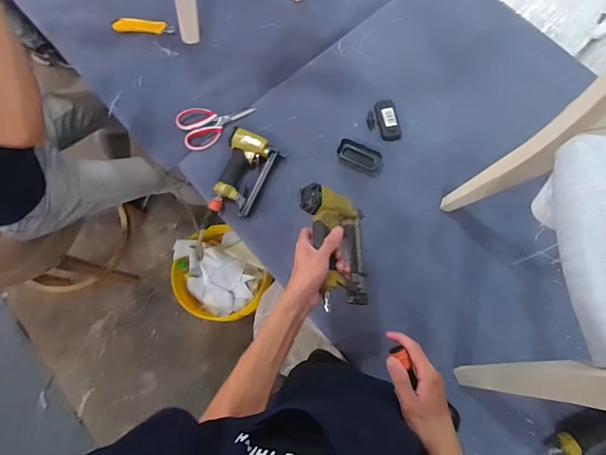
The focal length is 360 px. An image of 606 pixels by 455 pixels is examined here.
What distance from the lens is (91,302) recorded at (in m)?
1.692

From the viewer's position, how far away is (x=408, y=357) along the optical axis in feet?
1.596

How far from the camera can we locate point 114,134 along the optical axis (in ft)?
5.010

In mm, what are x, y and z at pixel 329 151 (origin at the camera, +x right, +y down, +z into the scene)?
(70, -193, 915)

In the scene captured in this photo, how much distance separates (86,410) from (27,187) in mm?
1078

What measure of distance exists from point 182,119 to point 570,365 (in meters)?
0.943

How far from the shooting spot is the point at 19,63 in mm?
618

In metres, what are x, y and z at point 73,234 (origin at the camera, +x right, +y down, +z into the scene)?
(-0.698, 0.022, 1.199)

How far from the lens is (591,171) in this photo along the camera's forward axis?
1.298 feet

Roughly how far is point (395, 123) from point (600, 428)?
80.6 centimetres

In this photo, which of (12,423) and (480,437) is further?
(12,423)

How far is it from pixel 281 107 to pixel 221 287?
26.41 inches

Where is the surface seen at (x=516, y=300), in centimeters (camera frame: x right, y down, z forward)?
(48.6, 16.5, 77.1)

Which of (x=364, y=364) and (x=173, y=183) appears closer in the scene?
(x=364, y=364)

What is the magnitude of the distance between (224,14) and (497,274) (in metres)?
0.997

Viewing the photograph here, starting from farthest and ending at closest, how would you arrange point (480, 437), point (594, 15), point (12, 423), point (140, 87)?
point (12, 423) > point (594, 15) > point (140, 87) > point (480, 437)

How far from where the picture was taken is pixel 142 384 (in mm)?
1656

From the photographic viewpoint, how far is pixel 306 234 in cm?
61.7

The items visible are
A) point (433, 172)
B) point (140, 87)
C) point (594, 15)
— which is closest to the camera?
point (433, 172)

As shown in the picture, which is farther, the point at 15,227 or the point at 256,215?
the point at 15,227

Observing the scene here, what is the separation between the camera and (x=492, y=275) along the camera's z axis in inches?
31.40

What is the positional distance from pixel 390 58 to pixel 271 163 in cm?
44.4

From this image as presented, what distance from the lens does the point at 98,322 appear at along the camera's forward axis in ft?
5.536
